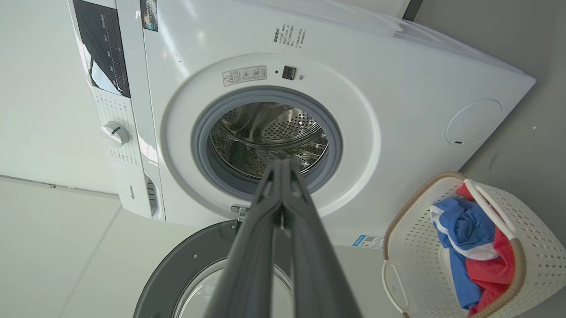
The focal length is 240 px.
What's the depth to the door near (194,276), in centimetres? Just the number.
56.3
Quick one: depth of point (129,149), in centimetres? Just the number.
53.0
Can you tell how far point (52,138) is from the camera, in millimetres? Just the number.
1155
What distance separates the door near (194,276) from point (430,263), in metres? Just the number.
0.576
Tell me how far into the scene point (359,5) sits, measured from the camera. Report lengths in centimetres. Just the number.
83.7
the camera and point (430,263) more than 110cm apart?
no
